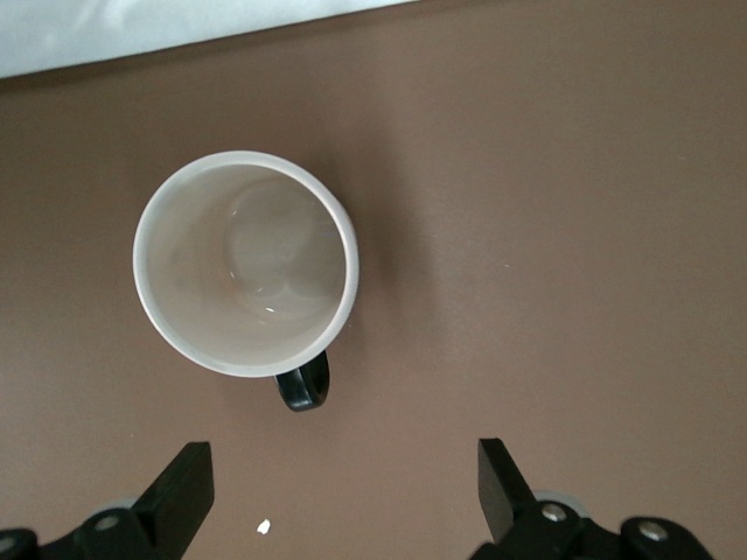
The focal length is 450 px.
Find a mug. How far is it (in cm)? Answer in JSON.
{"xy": [245, 263], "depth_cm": 27.4}
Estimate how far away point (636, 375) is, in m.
0.283
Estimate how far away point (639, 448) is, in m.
0.290
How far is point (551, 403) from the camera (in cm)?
28.6
